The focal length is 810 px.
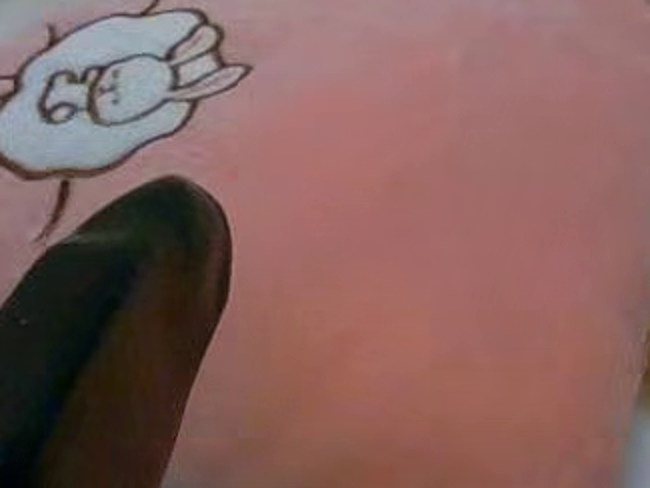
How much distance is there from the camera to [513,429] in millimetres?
200

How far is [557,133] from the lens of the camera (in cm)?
25.1

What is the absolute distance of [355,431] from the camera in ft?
0.652

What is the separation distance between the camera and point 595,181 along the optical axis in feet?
0.807

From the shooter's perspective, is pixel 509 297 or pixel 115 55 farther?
pixel 115 55

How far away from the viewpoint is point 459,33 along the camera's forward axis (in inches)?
10.70

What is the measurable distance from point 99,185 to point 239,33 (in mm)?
76

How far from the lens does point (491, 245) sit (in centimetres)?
22.1

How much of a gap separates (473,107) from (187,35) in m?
0.102

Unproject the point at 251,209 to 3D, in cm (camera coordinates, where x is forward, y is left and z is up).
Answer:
(22.3, 2.0, 1.0)

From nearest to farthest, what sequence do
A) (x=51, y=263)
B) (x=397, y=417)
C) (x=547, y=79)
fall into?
(x=51, y=263), (x=397, y=417), (x=547, y=79)

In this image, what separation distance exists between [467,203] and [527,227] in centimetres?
1.9

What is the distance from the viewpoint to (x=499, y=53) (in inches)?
10.52

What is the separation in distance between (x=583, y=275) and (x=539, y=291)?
0.018 metres

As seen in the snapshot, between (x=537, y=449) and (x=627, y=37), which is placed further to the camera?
(x=627, y=37)

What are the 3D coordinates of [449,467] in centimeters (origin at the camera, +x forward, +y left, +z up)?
(19.6, -2.9, -5.2)

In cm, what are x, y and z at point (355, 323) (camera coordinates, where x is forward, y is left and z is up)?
(20.6, -0.8, -1.9)

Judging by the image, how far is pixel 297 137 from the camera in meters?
0.238

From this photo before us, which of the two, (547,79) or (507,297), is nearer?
(507,297)

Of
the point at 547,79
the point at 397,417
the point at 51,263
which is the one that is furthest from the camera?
the point at 547,79

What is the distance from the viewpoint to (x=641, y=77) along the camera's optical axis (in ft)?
0.929

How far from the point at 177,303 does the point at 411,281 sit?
12.9 cm

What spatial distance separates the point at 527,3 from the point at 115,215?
0.238 metres
